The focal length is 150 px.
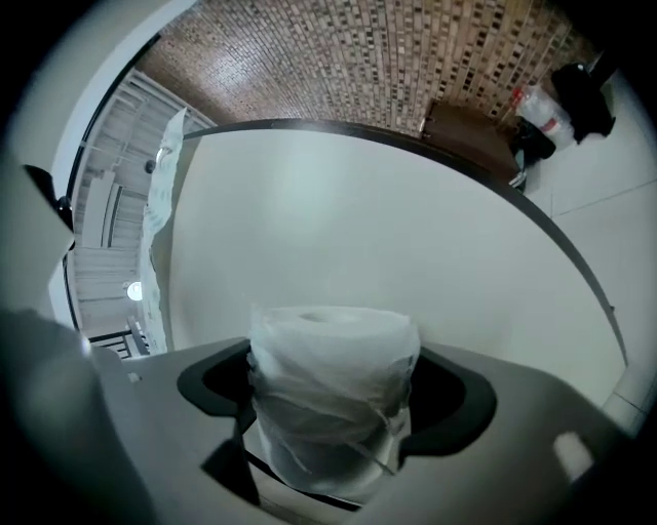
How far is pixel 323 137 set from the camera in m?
0.140

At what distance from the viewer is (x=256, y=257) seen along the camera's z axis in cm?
17.4

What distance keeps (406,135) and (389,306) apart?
0.168 meters

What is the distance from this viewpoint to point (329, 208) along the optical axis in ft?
0.470

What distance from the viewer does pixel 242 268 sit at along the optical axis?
18.3 cm

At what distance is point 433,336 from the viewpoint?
119 mm

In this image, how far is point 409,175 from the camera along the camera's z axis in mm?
119

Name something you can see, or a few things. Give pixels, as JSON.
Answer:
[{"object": "white toilet paper roll", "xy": [335, 400]}]

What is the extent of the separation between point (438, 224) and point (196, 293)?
36.9cm

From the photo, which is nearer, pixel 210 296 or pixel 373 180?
pixel 373 180

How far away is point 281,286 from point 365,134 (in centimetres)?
18.3

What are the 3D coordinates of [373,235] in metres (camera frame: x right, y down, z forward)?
(0.039, -0.024, 0.132)

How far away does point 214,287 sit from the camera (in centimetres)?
20.8

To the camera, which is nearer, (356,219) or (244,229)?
(356,219)

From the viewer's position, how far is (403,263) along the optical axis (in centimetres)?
12.5

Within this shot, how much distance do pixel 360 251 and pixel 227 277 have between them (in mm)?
183

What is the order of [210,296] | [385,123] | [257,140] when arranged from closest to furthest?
[385,123]
[257,140]
[210,296]

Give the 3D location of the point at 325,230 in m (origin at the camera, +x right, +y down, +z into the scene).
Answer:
(-0.003, -0.031, 0.146)
